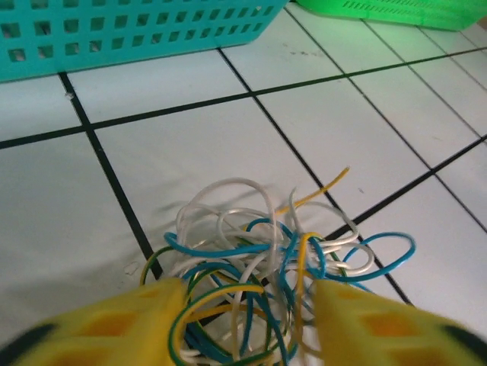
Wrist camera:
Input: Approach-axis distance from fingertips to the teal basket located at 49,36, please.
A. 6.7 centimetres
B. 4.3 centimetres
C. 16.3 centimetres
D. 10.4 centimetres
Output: A
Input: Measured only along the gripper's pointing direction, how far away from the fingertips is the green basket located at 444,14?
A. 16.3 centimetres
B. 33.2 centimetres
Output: B
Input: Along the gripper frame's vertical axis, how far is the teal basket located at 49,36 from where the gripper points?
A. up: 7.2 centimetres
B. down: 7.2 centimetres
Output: A
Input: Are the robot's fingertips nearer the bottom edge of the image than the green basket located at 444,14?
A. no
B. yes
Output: B
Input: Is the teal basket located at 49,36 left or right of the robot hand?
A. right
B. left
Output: B
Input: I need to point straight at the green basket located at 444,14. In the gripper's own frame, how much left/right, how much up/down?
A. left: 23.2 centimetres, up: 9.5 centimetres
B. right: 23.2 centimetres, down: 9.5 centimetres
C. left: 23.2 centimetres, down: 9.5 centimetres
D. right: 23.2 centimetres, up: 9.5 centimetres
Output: D
